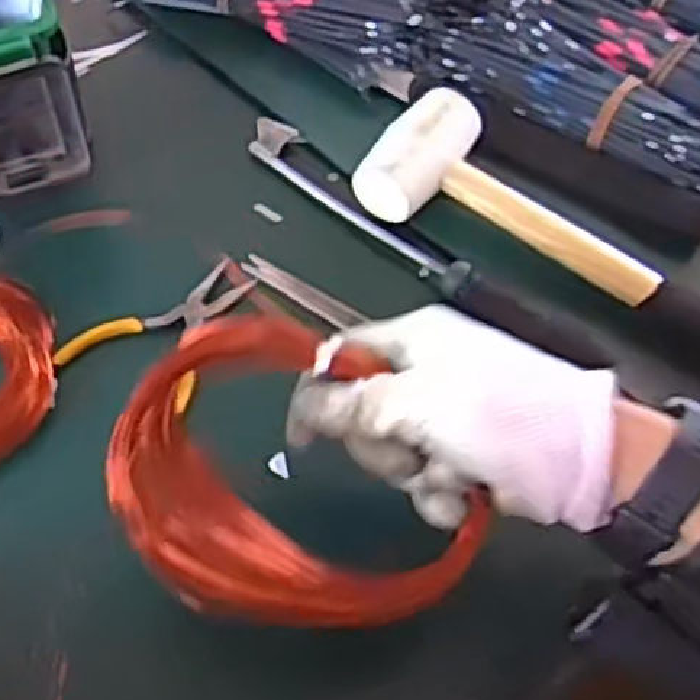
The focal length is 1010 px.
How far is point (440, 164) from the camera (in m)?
0.549
